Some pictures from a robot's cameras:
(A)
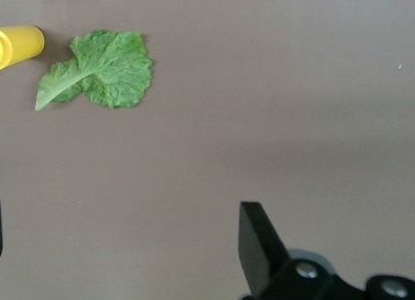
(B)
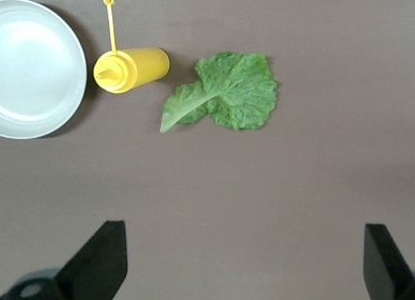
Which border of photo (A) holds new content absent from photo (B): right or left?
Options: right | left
right

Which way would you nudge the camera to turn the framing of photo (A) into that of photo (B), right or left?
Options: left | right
left

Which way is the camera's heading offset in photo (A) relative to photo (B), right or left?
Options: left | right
right

